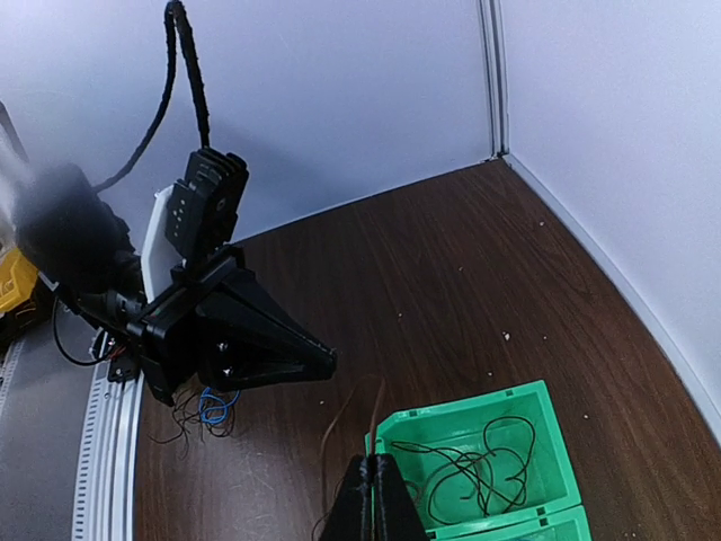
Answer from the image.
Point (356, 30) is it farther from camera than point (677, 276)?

yes

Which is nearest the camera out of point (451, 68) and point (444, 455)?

point (444, 455)

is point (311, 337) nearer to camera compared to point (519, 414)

yes

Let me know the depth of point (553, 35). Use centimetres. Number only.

42.5

